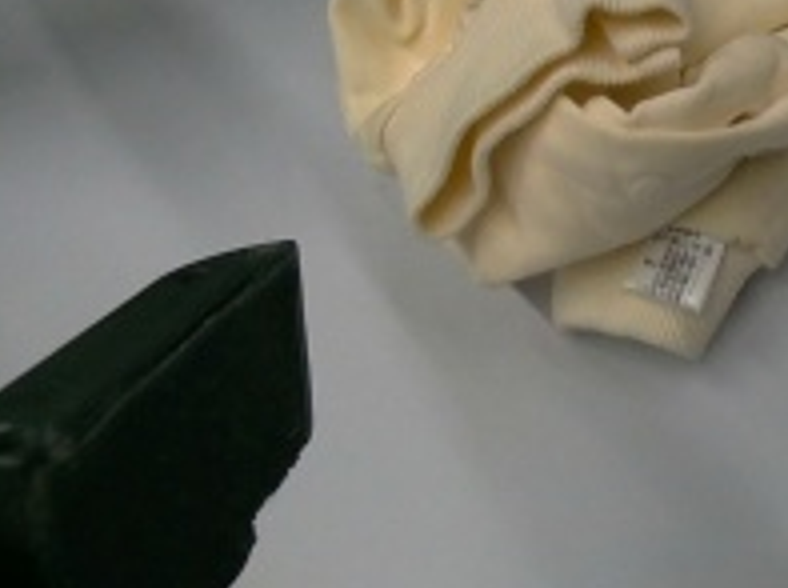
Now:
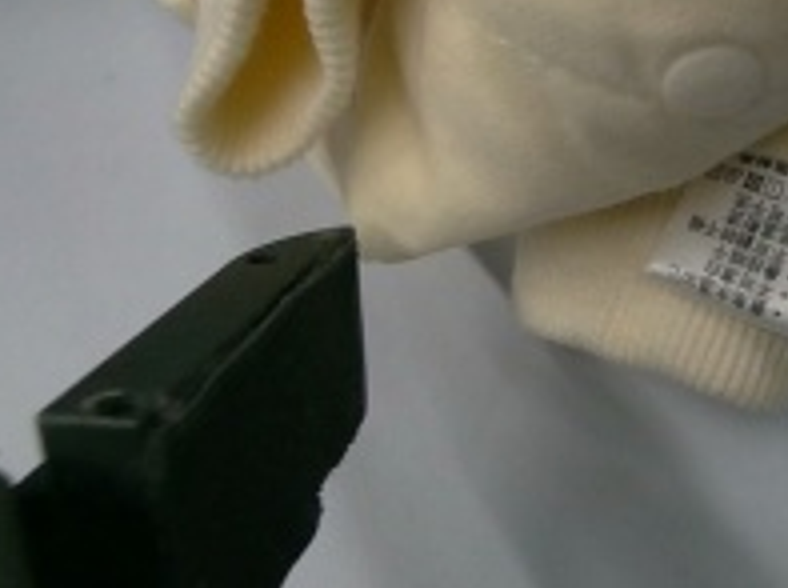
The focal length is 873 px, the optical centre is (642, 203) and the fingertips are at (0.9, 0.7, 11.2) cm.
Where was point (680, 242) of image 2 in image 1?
[639, 271]
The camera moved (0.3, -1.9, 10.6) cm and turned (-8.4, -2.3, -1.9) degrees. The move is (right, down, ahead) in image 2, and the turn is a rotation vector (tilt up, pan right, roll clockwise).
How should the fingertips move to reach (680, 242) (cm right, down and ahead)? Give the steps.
Match in image 1: (639, 271)
Lens distortion: small
Without the rotation = (639, 271) rotated by (8.4, 2.3, 1.9) degrees = (674, 143)
Shift in y = 143 - 242 = -99 px
Pixels from centre = 143 - 203 = -60 px
Depth = (focal length · move down - pixels from centre · move ahead) / shift = (873 · (-1.9) - (-60) · 10.6) / (-99) = (-1658.7 - (-636)) / (-99) = -1022.7 / (-99) = 10.3 cm
Right of the camera = (x - centre x) · depth / focal length = (680 - 642) · 10.3 / 873 = 0.4 cm
Down from the camera = (y - centre y) · depth / focal length = (242 - 203) · 10.3 / 873 = 0.5 cm
From the fingertips = (right, down, depth) - fingertips = (0.4, 0.5, 10.3) - (0.9, 0.7, 11.2) = (-0.5, -0.2, -0.9) cm
If I closed now, would that point be between the fingertips? yes
